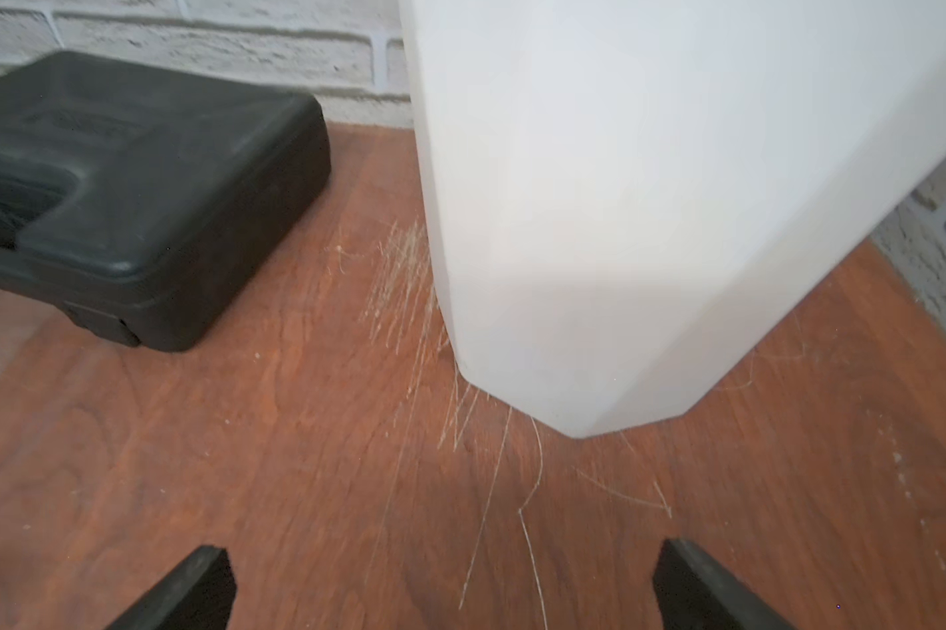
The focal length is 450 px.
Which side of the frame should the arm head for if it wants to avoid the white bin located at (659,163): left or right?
Left

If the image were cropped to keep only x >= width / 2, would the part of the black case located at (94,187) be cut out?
Yes

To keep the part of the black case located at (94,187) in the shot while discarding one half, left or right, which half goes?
Right

